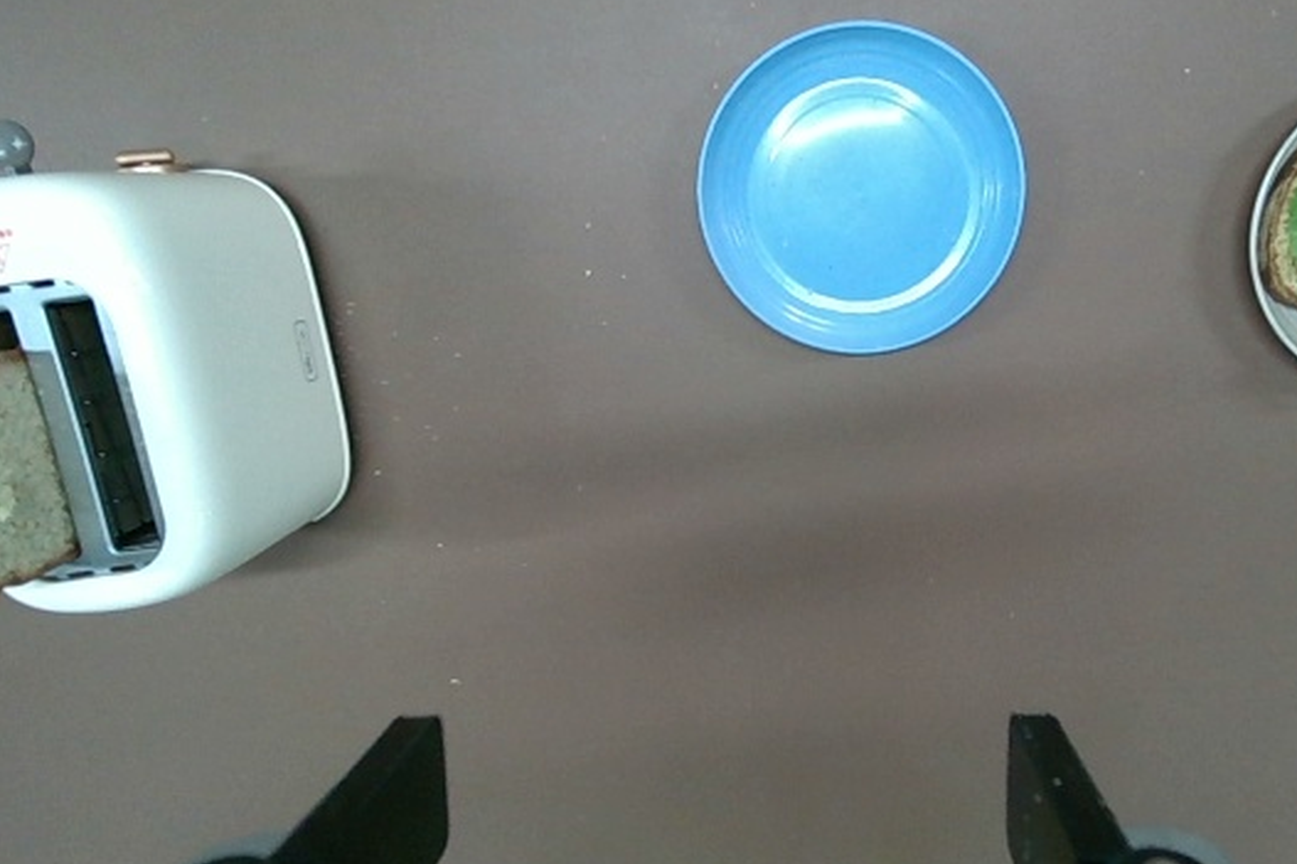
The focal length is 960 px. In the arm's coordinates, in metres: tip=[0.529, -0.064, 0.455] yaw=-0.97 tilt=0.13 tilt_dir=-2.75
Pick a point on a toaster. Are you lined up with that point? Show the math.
Toaster: at (156, 289)
Spot straight below the gripper: (792, 321)
Gap right in the picture ≈ -0.308 m
Gap up in the picture ≈ 0.045 m
Picture right, in the arm's axes = (cos(yaw), sin(yaw)) = (cos(-0.97), sin(-0.97)) = (0.565, -0.825)
Picture up, in the arm's axes = (-sin(yaw), cos(yaw)) = (0.825, 0.565)
Move = gap right · picture right + gap up · picture up = -0.308 · (0.565, -0.825) + 0.045 · (0.825, 0.565) = (-0.137, 0.280) m
Goal = tip + move = (0.529, -0.064) + (-0.137, 0.280) = (0.392, 0.216) m
Distance to move = √((-0.137)² + 0.280²) = 0.312 m
Lined up (within 0.02 m)? 0.312 ≥ 0.02, so no
